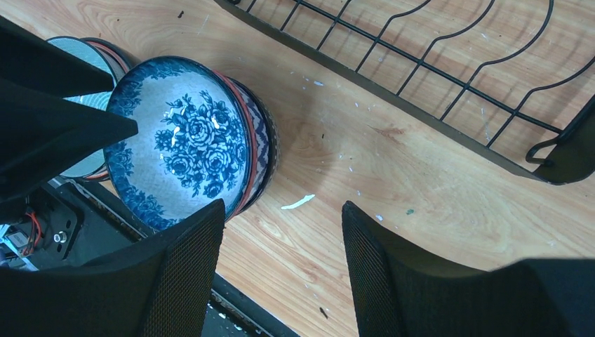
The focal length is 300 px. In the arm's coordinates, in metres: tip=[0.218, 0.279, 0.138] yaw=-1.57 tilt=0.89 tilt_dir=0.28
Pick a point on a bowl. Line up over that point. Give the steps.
Bowl: at (180, 165)
Spot straight below the gripper: (332, 185)
Gap right in the image: about -0.115 m
Gap up in the image: about 0.019 m
Image right, in the arm's axes = (cos(yaw), sin(yaw)) = (cos(-1.57), sin(-1.57)) = (0.001, -1.000)
Image up, in the arm's axes = (-sin(yaw), cos(yaw)) = (1.000, 0.001)
Move = gap right * image right + gap up * image up = -0.115 * (0.001, -1.000) + 0.019 * (1.000, 0.001) = (0.019, 0.115) m
Target = tip + move = (0.218, 0.279) + (0.019, 0.115) = (0.237, 0.394) m
Length of the move = sqrt(0.019^2 + 0.115^2) = 0.117 m
Lined up before the move (within 0.02 m)? 0.117 >= 0.02, so no
